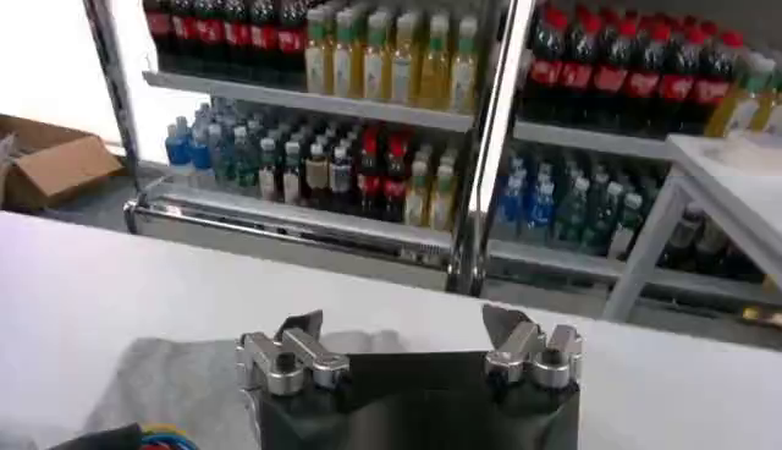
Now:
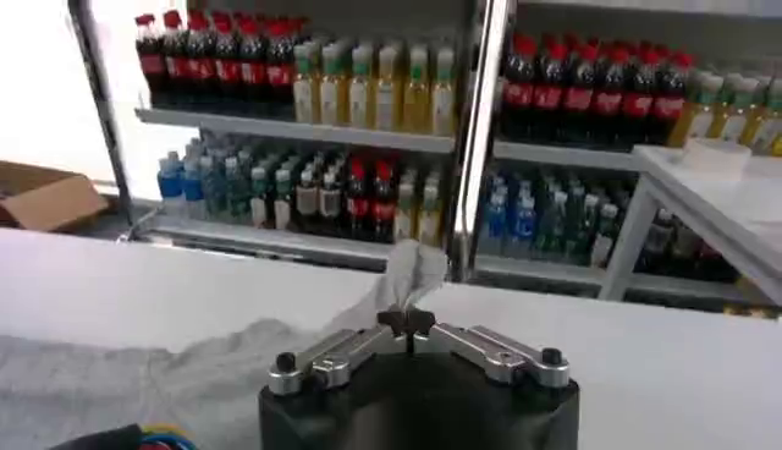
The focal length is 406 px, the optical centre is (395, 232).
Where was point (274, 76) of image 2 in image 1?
[285, 42]
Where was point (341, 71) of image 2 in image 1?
[356, 39]
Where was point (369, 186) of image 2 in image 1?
[381, 163]
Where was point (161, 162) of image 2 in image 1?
[170, 127]
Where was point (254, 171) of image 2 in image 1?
[263, 142]
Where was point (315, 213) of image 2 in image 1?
[325, 188]
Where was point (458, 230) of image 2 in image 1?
[472, 213]
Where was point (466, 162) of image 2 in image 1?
[484, 141]
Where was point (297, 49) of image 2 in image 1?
[310, 13]
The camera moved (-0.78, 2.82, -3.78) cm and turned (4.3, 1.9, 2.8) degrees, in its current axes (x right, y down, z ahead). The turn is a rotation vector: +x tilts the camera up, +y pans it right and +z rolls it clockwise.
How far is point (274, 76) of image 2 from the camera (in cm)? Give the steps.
Same point in image 1: (285, 42)
Lens distortion: small
Corrected for the turn = (285, 42) rotated by (-4.3, -1.9, -2.8) degrees = (266, 82)
Parallax in x = 266 - 274 = -8 px, too small to triangulate
Estimated depth ≈ 104.8 cm
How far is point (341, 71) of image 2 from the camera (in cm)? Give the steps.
Same point in image 1: (356, 39)
Lens distortion: small
Corrected for the turn = (356, 39) rotated by (-4.3, -1.9, -2.8) degrees = (335, 77)
Parallax in x = 335 - 341 = -6 px, too small to triangulate
Estimated depth ≈ 104.2 cm
